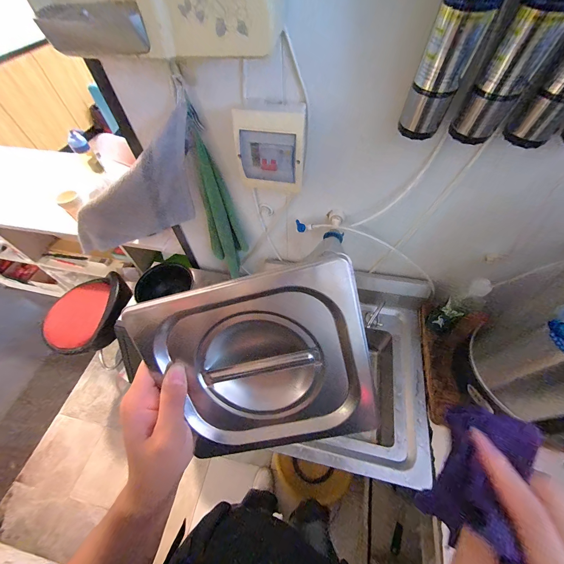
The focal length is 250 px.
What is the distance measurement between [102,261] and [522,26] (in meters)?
1.727

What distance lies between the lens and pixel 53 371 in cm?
164.2

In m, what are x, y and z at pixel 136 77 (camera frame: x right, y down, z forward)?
(-0.259, -0.363, 0.448)

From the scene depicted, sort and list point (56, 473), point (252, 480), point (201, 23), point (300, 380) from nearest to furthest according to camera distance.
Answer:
1. point (300, 380)
2. point (201, 23)
3. point (252, 480)
4. point (56, 473)

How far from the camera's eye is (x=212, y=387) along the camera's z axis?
21.9cm

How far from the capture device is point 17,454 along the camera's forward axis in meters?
1.507

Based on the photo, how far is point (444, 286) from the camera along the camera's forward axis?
72.7 cm

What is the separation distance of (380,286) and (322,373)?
673 millimetres

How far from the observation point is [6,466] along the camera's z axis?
1466mm

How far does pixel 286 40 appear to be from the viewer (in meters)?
0.383

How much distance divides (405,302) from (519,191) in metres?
0.391

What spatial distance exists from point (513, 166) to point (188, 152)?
0.632 metres

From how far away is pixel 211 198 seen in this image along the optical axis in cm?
63.7

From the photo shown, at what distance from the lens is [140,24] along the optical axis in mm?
298

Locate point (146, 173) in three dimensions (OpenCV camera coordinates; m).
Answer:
(-0.281, -0.226, 0.524)

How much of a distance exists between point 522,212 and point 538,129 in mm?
209

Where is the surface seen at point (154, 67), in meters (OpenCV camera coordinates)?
(-0.219, -0.369, 0.435)

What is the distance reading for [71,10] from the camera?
1.057 feet

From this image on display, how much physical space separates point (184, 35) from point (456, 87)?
1.173 feet

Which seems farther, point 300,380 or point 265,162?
point 265,162

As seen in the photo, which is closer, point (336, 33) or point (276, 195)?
point (336, 33)

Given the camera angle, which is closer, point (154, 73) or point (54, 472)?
point (154, 73)

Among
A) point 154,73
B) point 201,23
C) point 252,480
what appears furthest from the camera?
point 252,480
